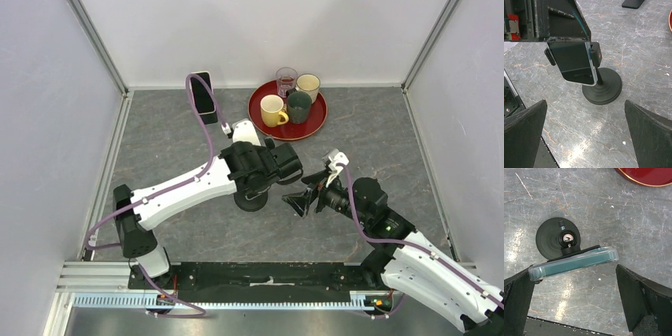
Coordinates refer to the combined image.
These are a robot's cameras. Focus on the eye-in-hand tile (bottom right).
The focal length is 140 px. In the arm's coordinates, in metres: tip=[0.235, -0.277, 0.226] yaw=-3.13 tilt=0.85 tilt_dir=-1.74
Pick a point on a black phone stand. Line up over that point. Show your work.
Black phone stand: pixel (549, 239)
Where the gripper would land: (561, 256)
Error right in the picture ~ -0.029 m
Error up in the picture ~ 0.040 m
Picture right, in the arm's axes = (cos(yaw), sin(yaw)) = (cos(-3.13), sin(-3.13)) = (-1.000, -0.012)
Picture up, in the arm's axes = (-sin(yaw), cos(yaw)) = (0.012, -1.000)
Move = error right * picture right + error up * picture up = -0.029 * (-1.000, -0.012) + 0.040 * (0.012, -1.000) = (0.029, -0.040) m
Goal = tip + move = (0.235, -0.277) + (0.029, -0.040) = (0.264, -0.317) m
Length of the move = sqrt(0.029**2 + (-0.040)**2) = 0.049 m
Lined up to begin with (within 0.02 m)? 0.049 >= 0.02, so no
